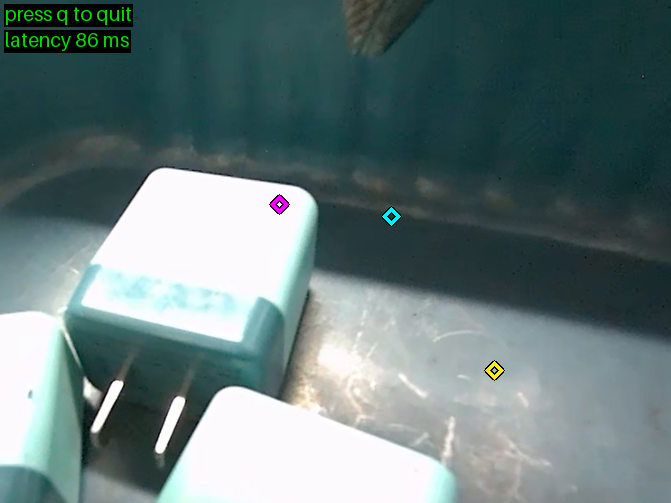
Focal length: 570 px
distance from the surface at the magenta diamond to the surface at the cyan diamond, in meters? about 0.043 m
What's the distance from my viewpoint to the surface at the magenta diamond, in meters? about 0.122 m
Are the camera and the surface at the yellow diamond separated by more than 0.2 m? no
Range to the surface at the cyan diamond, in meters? about 0.158 m
